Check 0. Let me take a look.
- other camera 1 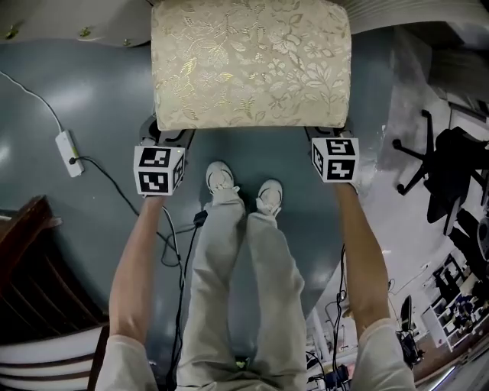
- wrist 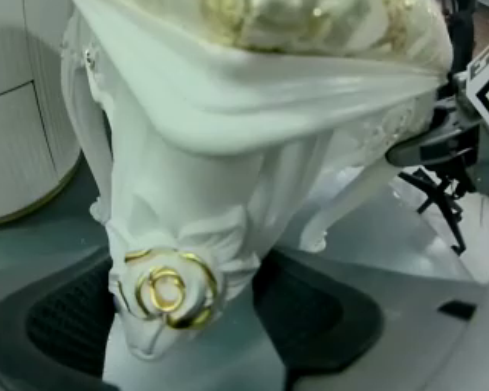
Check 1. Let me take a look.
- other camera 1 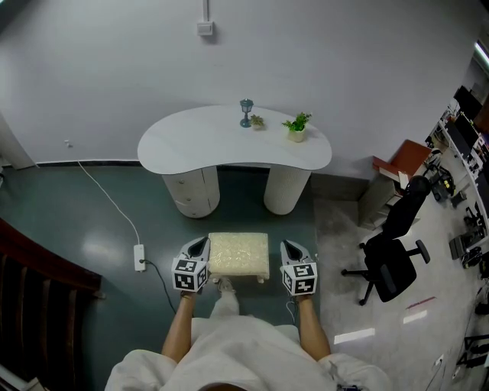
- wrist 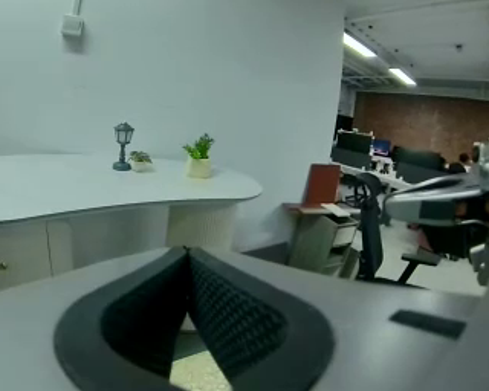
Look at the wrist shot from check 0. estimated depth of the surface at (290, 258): 3.6 inches
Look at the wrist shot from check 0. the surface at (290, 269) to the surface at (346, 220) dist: 23.4 inches
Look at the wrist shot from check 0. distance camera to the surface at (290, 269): 3.4 inches
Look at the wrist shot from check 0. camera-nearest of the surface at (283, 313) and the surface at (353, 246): the surface at (283, 313)
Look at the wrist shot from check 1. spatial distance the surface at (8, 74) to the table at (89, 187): 26.7 inches
